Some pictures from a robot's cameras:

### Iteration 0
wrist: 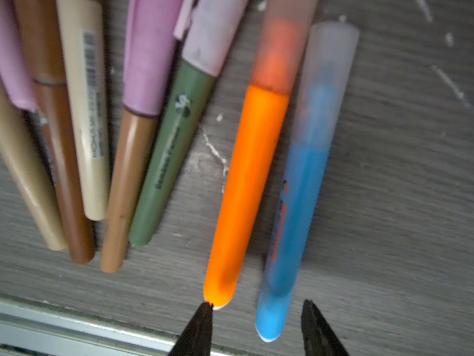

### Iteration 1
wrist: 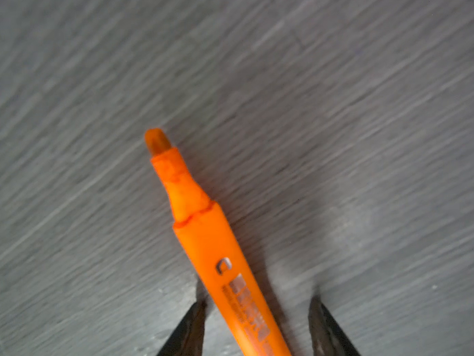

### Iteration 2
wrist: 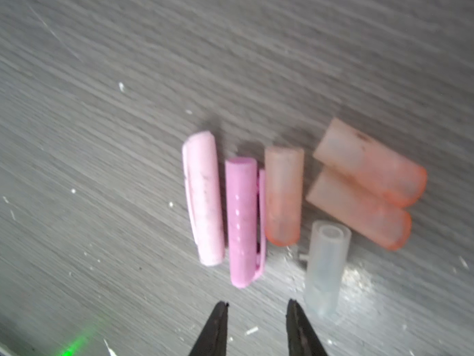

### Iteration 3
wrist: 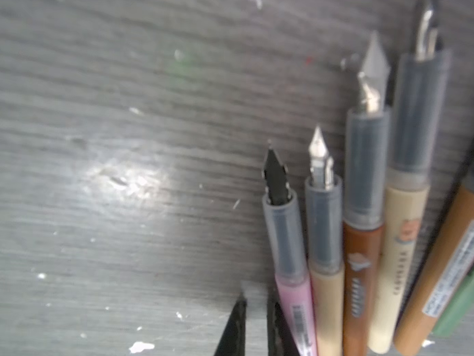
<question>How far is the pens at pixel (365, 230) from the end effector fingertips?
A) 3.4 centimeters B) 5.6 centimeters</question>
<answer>B</answer>
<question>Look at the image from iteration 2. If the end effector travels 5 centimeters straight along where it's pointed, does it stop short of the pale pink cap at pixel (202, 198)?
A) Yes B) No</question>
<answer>B</answer>
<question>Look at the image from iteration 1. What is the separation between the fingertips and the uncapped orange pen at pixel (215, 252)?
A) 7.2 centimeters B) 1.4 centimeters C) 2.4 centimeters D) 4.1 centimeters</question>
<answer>D</answer>
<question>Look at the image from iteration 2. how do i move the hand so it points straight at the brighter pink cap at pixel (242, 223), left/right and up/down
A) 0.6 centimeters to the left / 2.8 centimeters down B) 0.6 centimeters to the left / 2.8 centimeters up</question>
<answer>B</answer>
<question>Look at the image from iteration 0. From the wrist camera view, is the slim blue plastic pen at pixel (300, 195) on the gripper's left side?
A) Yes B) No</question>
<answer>B</answer>
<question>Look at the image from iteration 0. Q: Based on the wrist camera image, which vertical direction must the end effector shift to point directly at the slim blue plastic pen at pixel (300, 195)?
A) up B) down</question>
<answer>A</answer>
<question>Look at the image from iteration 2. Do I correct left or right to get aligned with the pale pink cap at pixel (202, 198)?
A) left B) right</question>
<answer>A</answer>
